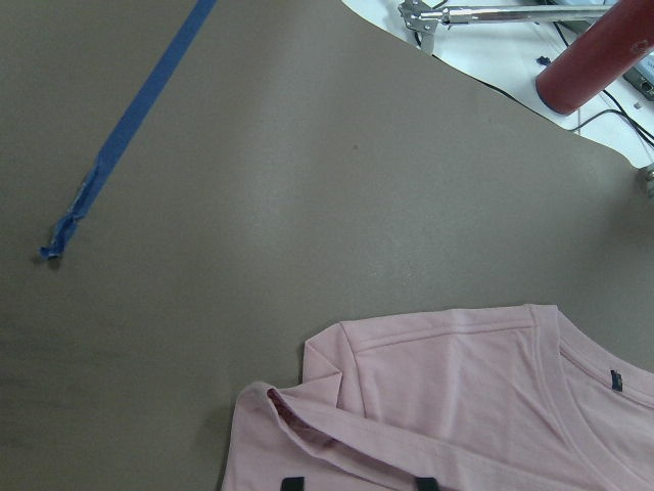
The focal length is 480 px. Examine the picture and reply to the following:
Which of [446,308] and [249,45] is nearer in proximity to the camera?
[446,308]

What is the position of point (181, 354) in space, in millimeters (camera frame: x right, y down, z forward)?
(-66, 48, 215)

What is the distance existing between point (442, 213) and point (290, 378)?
0.147 meters

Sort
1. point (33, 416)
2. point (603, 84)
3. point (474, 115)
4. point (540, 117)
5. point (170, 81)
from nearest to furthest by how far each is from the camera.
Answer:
point (33, 416), point (170, 81), point (474, 115), point (540, 117), point (603, 84)

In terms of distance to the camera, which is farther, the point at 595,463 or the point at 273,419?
the point at 595,463

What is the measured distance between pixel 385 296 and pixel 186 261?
0.109 m

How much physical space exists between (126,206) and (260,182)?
0.071 metres

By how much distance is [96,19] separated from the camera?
270 mm

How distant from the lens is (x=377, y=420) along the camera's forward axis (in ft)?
0.772

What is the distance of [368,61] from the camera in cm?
33.6

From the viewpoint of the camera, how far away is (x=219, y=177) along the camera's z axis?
25.8cm

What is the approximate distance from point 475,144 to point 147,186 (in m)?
0.227

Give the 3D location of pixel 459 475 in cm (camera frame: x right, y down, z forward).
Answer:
(6.6, 11.4, 23.8)

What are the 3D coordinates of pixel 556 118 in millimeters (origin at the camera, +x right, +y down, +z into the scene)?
(275, -156, 571)

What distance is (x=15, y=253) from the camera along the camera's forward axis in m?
0.207

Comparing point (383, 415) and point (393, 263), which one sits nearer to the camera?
point (383, 415)

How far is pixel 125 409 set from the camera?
0.652ft

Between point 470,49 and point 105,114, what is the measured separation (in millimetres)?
451

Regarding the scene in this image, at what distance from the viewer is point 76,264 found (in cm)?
21.4

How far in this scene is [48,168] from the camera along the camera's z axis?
0.227 meters

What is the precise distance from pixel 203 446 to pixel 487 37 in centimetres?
56.8

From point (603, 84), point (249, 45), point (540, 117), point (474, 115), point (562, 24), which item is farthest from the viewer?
point (562, 24)

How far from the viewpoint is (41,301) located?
0.203 metres
